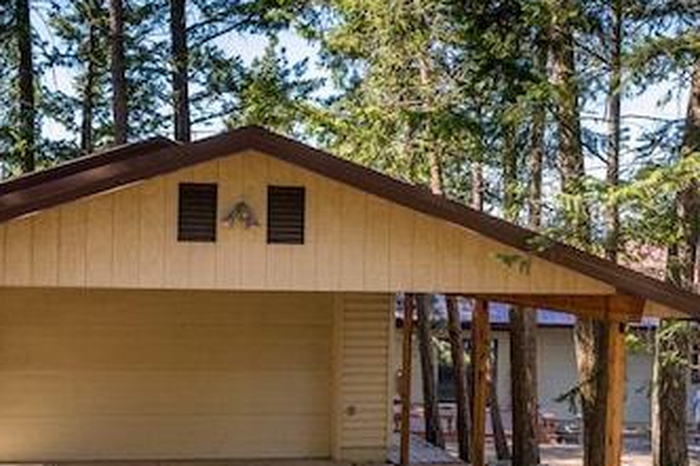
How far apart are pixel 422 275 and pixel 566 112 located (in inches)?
138

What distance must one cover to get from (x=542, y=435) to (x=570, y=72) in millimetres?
12449

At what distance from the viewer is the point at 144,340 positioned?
14035mm

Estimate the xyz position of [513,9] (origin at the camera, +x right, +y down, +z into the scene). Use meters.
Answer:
(1.66, -2.28, 10.83)

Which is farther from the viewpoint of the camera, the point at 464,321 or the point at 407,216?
the point at 464,321

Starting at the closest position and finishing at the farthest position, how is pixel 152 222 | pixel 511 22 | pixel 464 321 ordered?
pixel 152 222
pixel 511 22
pixel 464 321

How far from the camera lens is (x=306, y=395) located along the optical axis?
14551 millimetres

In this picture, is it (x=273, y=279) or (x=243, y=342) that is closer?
(x=273, y=279)

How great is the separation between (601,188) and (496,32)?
2.20m

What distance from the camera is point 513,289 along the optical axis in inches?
373

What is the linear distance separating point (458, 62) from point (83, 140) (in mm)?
8565

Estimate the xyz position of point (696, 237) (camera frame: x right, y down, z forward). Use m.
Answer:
(3.70, 0.05, 11.31)

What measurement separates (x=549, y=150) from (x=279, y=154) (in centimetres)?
476

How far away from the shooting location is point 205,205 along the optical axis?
906cm

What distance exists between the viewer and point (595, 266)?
9.11 meters

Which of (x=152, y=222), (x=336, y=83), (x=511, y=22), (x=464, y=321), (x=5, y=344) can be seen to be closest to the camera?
(x=152, y=222)

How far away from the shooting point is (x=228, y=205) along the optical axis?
9.10m

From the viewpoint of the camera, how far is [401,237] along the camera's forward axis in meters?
9.40

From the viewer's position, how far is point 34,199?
841cm

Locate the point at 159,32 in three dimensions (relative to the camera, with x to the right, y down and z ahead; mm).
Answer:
(-3657, -3827, 19857)

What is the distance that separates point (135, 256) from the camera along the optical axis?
8843 mm

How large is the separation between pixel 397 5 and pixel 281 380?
17.7 feet

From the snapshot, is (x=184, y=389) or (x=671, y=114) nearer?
(x=671, y=114)
